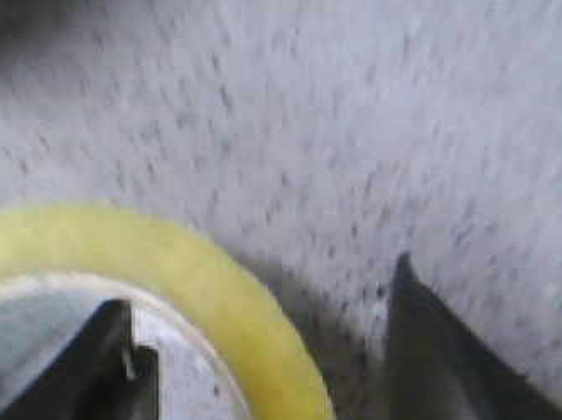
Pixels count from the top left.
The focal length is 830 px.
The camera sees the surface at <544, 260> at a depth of 8 in.
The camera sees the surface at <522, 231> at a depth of 8 in.
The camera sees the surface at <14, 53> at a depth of 9 in.
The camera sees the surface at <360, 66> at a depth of 9 in.
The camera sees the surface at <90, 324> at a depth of 4 in.
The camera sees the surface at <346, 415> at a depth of 8 in.
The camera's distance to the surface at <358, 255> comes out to 8 in.
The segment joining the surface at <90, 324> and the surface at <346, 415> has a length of 5 in.
